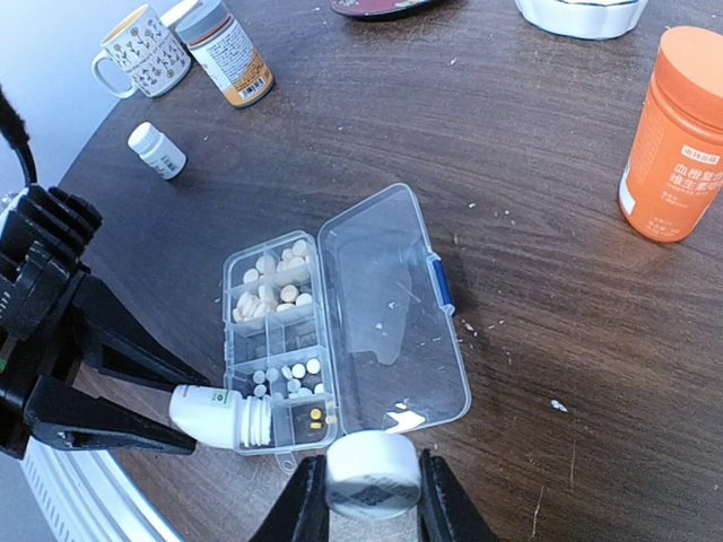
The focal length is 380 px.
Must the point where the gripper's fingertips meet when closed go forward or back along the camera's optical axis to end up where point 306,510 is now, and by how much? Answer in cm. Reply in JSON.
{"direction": "back", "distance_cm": 2.4}

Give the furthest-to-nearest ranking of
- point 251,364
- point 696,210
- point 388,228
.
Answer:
point 388,228
point 251,364
point 696,210

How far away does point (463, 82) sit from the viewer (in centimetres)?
27.3

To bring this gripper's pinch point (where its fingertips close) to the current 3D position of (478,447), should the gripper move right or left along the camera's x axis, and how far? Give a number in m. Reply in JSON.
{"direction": "right", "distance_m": 0.052}

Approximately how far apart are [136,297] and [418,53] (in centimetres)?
33.0

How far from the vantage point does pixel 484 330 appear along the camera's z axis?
190 millimetres

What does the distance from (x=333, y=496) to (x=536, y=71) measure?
1.009 feet

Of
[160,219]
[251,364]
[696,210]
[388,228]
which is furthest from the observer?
[160,219]

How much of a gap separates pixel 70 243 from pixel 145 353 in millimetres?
90

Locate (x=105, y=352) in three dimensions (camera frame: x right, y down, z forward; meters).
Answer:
(-0.134, 0.043, 0.162)

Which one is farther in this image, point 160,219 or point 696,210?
point 160,219

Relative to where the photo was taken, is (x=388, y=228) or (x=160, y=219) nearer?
(x=388, y=228)

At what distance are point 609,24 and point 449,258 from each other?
0.249 m

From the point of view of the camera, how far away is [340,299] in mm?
224

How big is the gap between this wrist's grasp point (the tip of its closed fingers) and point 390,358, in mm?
108

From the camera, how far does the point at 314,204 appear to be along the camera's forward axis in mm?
264

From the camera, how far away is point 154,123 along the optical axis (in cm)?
42.8

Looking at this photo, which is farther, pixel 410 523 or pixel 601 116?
pixel 601 116

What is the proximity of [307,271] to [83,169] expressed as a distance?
19.49 inches

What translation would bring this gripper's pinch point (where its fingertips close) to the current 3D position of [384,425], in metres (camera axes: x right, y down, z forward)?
(0.007, 0.025, 0.092)

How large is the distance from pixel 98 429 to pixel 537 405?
195mm

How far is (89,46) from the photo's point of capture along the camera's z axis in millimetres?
479

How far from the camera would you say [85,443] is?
134 millimetres

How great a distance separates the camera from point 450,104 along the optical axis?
0.266 m

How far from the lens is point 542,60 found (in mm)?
259

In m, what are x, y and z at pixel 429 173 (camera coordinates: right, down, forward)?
(0.041, -0.062, 0.244)

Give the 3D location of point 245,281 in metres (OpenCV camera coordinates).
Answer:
(-0.081, 0.009, 0.246)
